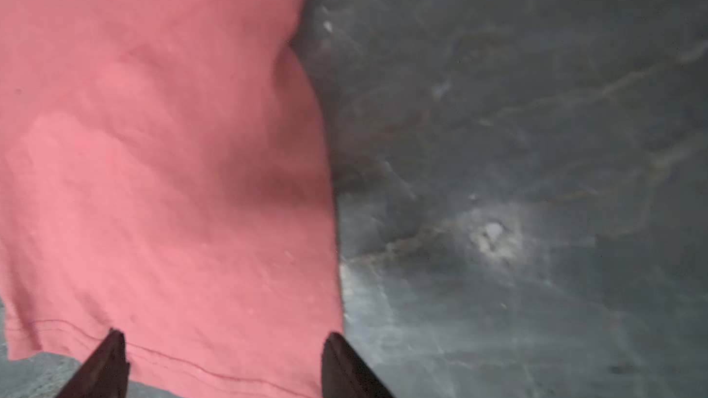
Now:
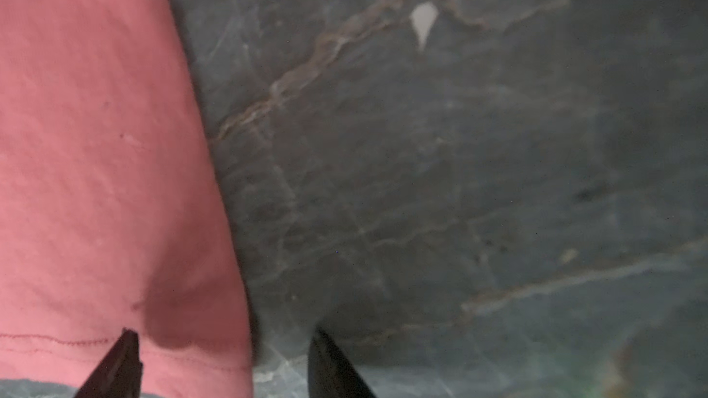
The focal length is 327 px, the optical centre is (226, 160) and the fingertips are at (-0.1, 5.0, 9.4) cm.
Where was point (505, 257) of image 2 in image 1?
out of view
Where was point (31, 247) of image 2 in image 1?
[204, 302]
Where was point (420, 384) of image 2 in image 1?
out of view
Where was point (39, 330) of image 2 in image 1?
[190, 358]
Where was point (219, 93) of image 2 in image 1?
[351, 240]
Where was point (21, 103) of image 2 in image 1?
[225, 218]
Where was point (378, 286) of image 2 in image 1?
[450, 394]
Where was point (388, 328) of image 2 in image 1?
out of view
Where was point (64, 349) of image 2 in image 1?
[205, 377]
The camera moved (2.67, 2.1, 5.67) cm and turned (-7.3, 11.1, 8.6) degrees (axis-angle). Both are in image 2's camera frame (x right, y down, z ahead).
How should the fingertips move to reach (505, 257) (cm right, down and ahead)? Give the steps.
Match in image 1: out of view, so can't triangulate
Depth ≈ 7.7 cm
Right of the camera ≈ 6.5 cm
Down from the camera ≈ 2.1 cm
Offset = (right, down, depth) − fingertips = (6.5, 2.1, 7.7) − (-0.1, 5.0, 9.4) = (6.6, -2.9, -1.7) cm
Between the fingers? no
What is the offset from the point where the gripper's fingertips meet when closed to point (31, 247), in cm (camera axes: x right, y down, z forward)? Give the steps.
Match in image 1: (204, 302)
Lens distortion: small
With the camera's turn undone = (204, 302) rotated by (7.3, -11.1, -8.6) degrees = (160, 264)
Shift in x = 160 − 31 = 129 px
Pixels from centre = 160 − 226 = -66 px
Depth = (focal length × move right − pixels from centre × move ahead) / shift = (327 × 2.67 − (-66) × 5.67) / 129 = (873.09 − (-374.22)) / 129 = 1247.31 / 129 = 9.7 cm
Right of the camera ≈ -5.8 cm
Down from the camera ≈ 2.4 cm
Offset = (right, down, depth) − fingertips = (-5.8, 2.4, 9.7) − (-0.1, 5.0, 9.4) = (-5.7, -2.6, 0.3) cm
Between the fingers? no
